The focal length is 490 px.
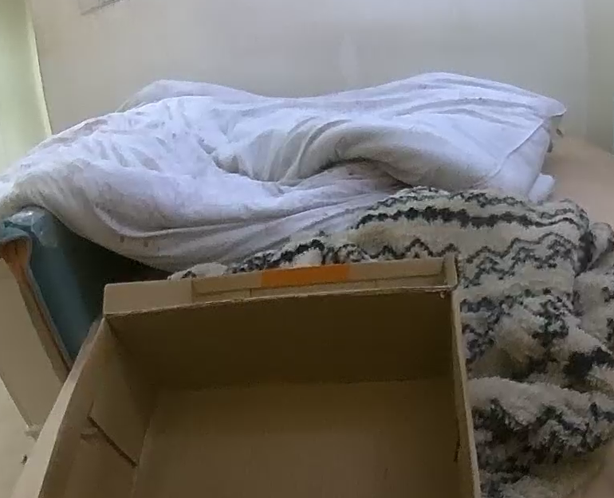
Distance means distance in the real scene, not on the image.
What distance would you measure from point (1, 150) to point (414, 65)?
2971mm

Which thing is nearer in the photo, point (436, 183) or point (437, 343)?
point (437, 343)

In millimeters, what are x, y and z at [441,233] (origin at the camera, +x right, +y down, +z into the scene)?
(157, -22, 569)

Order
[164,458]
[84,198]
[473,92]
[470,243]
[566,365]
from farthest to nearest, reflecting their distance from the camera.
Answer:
[473,92]
[84,198]
[470,243]
[164,458]
[566,365]

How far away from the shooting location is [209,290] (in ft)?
1.838

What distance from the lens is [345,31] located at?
1701mm

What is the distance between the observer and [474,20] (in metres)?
1.659

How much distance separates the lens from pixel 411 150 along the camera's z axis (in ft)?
2.657

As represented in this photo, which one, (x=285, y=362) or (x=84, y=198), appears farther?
(x=84, y=198)

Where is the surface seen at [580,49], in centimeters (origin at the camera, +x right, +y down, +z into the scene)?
(101.5, -87.9, 165.1)

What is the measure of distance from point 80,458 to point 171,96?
4.763 ft

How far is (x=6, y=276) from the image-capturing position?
86.0cm

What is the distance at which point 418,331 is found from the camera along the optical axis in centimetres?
35.6

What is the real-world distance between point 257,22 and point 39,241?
52.93 inches

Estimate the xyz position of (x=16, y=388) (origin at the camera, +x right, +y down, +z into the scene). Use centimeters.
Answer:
(-71.9, 27.7, 101.0)

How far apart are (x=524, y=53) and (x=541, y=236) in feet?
4.940

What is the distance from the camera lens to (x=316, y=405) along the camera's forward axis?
39.6cm

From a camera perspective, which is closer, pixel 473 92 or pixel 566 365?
pixel 566 365

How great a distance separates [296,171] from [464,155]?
0.294 metres

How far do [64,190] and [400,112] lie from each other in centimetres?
83.5

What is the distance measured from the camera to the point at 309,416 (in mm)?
388

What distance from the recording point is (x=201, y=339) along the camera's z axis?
0.389m

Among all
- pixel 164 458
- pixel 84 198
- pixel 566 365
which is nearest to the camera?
pixel 566 365
